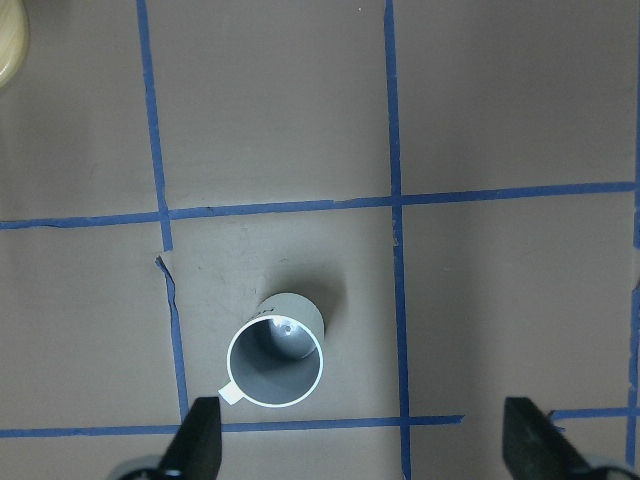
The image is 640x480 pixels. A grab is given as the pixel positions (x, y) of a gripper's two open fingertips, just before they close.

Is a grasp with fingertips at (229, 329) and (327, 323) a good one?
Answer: Yes

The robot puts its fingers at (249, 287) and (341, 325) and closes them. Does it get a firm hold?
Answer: No

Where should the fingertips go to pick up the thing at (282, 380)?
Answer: [[232, 332], [325, 367]]

